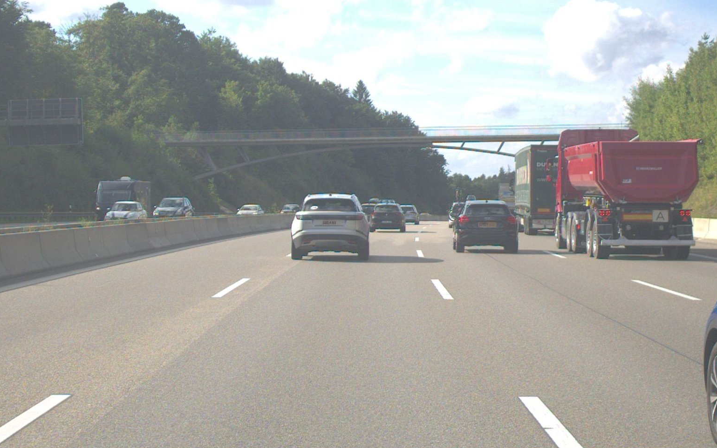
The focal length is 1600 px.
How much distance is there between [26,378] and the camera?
13.4m

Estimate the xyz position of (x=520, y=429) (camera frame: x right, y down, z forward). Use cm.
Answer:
(108, 136, 1065)

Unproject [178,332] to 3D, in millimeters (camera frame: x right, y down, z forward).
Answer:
(-2013, 1206, 17841)

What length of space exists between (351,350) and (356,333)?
194 centimetres

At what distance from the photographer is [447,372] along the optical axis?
14.0 metres

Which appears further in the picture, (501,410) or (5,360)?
(5,360)

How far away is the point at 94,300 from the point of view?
23.2m

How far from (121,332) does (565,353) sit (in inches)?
203

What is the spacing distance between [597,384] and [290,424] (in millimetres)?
3259

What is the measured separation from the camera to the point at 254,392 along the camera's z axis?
490 inches

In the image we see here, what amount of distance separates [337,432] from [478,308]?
1165 centimetres

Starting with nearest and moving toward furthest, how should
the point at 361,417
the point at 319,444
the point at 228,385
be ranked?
1. the point at 319,444
2. the point at 361,417
3. the point at 228,385

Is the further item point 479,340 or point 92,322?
point 92,322

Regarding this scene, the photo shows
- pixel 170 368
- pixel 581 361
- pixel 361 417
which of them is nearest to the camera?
pixel 361 417

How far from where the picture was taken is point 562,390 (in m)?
12.6

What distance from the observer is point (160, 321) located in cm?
1939

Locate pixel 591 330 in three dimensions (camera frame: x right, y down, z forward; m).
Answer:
(2.73, 1.24, 18.69)

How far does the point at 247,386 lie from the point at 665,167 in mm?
27636

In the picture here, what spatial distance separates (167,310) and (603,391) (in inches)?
380

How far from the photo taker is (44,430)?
10.4 metres

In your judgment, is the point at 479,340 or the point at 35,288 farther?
the point at 35,288

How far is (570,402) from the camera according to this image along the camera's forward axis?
11.8 metres

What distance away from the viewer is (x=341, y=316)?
20.4m
